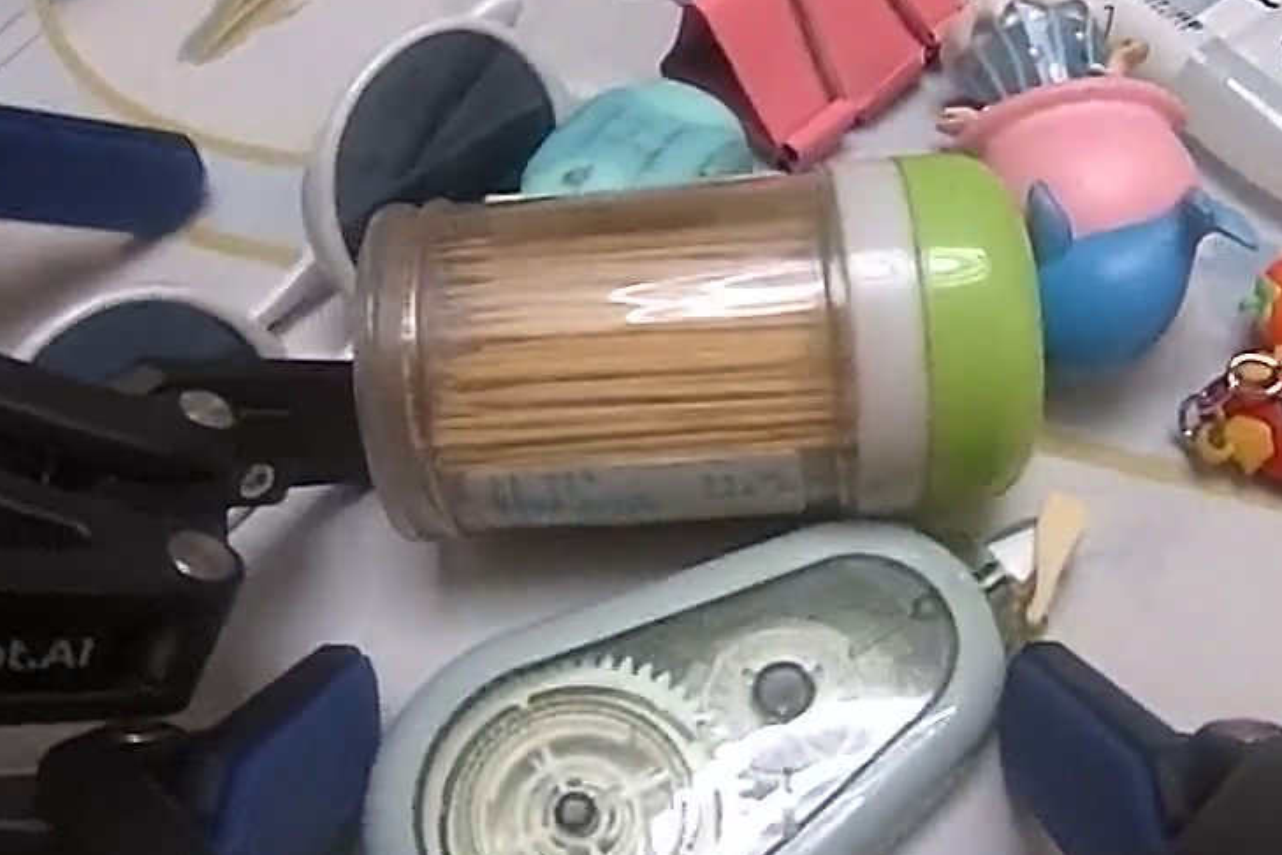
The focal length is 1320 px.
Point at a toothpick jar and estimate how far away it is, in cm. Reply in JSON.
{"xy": [691, 358], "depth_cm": 15.1}
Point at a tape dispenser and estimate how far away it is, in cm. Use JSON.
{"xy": [681, 808], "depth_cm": 14.7}
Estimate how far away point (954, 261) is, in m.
0.150
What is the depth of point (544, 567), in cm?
18.0
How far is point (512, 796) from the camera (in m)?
0.148
